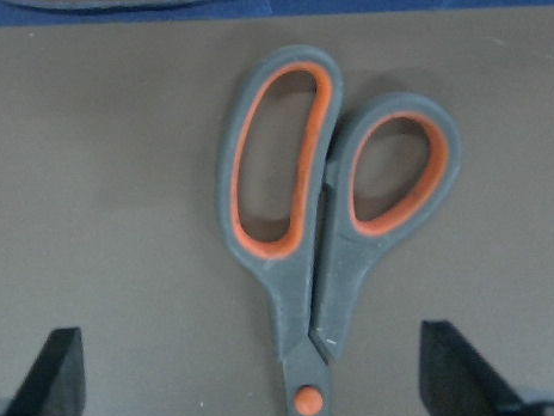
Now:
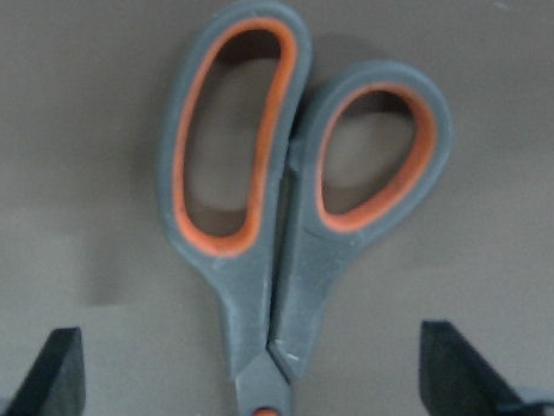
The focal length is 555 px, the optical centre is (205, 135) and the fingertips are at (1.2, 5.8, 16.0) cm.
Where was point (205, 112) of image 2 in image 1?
[256, 138]
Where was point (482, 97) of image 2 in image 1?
[486, 119]
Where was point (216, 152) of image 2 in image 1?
[265, 171]
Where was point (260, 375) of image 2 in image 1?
[303, 358]
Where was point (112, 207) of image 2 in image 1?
[178, 219]
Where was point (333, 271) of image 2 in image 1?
[364, 269]
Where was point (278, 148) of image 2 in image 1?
[317, 168]
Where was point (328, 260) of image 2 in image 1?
[359, 259]
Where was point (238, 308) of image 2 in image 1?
[285, 302]
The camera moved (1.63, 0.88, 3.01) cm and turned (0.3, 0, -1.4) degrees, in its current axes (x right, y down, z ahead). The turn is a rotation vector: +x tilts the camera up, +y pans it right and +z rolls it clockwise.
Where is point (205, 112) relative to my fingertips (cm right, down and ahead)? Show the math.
Same point in image 1: (256, 138)
Lens distortion: small
With the camera's turn undone = (256, 138) rotated by (-0.3, 0, 1.4) degrees = (256, 142)
Shift in x = 256 − 205 = 51 px
Pixels from centre = 256 − 205 = 51 px
Depth = (focal length × move right − pixels from centre × move ahead) ÷ shift = (555 × 1.63 − 51 × 3.01) ÷ 51 = (904.65 − 153.51) ÷ 51 = 751.14 ÷ 51 = 14.7 cm
Right of the camera = (x − centre x) × depth ÷ focal length = (205 − 205) × 14.7 ÷ 555 = 0.0 cm
Down from the camera = (y − centre y) × depth ÷ focal length = (112 − 135) × 14.7 ÷ 555 = -0.6 cm
Offset = (right, down, depth) − fingertips = (0.0, -0.6, 14.7) − (1.2, 5.8, 16.0) = (-1.2, -6.4, -1.3) cm
Between the fingers? no
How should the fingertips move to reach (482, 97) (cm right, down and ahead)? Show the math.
Same point in image 1: (486, 119)
Lens distortion: small
With the camera's turn undone = (486, 119) rotated by (-0.3, 0, 1.4) degrees = (486, 129)
Shift in y = 129 − 97 = 32 px
Pixels from centre = 129 − 135 = -6 px
Depth = (focal length × move down − pixels from centre × move ahead) ÷ shift = (555 × 0.88 − (-6) × 3.01) ÷ 32 = (488.4 − (-18.06)) ÷ 32 = 506.46 ÷ 32 = 15.8 cm
Right of the camera = (x − centre x) × depth ÷ focal length = (482 − 205) × 15.8 ÷ 555 = 7.9 cm
Down from the camera = (y − centre y) × depth ÷ focal length = (97 − 135) × 15.8 ÷ 555 = -1.1 cm
Offset = (right, down, depth) − fingertips = (7.9, -1.1, 15.8) − (1.2, 5.8, 16.0) = (6.7, -6.9, -0.2) cm
Between the fingers? no
